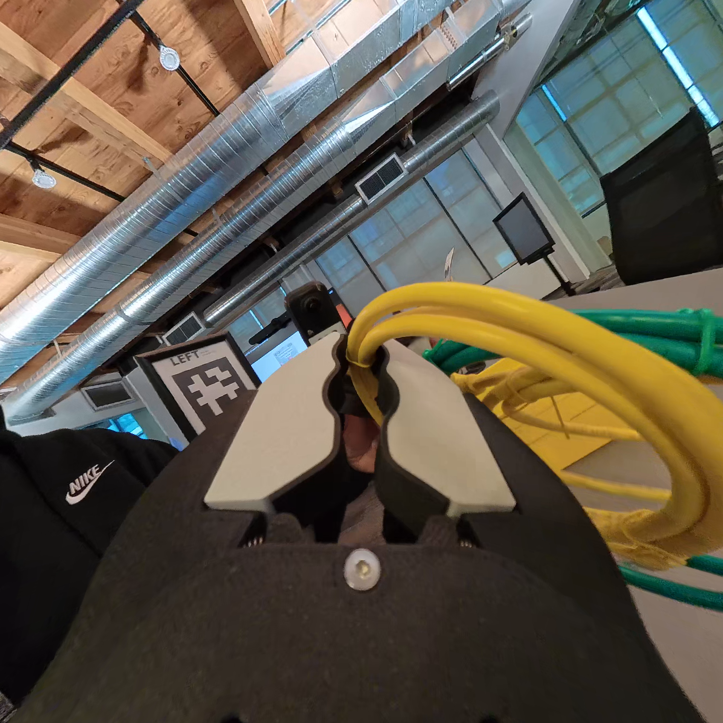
farther object (the surface at x=721, y=458 | the surface at x=374, y=165) - the surface at x=374, y=165
the surface at x=592, y=286 or the surface at x=334, y=160 nearer camera - the surface at x=334, y=160
the surface at x=442, y=140 distance from viewpoint - 4.14 m
